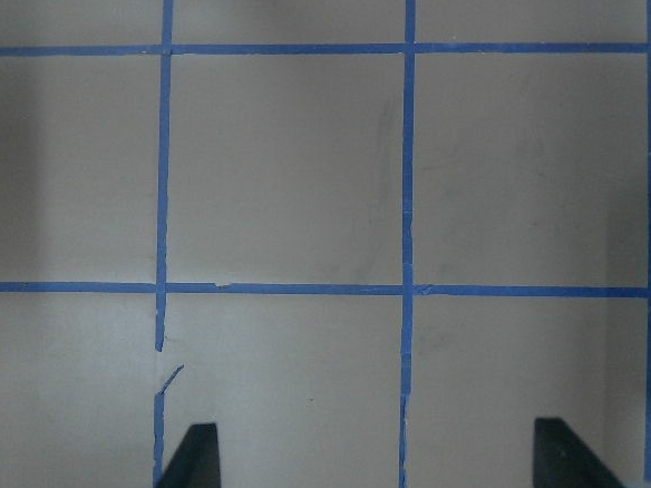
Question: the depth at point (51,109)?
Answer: 20.9 inches from the camera.

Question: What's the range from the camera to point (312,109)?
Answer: 20.3 inches or so.

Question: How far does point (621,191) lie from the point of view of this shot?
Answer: I'd say 19.5 inches.

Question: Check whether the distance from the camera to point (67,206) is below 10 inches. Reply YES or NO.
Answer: NO.

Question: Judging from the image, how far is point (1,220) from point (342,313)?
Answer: Roughly 14.2 inches in a straight line.

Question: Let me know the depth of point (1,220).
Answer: That's 21.0 inches.

